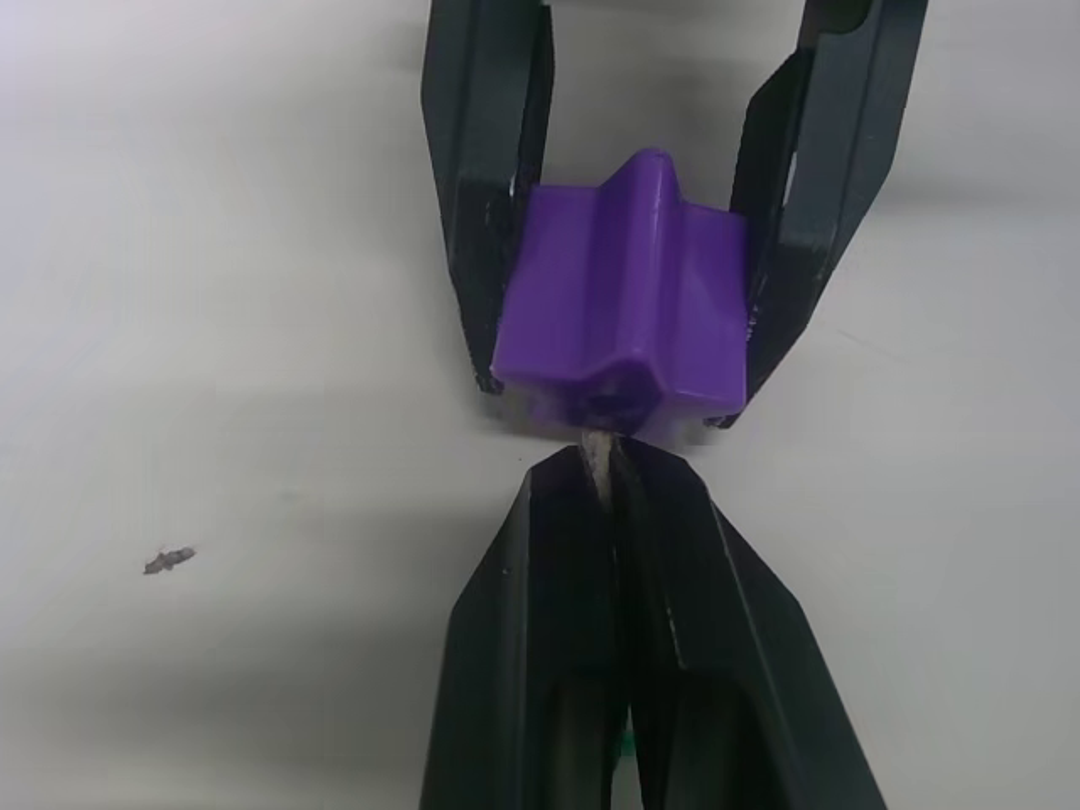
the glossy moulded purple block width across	31 mm.
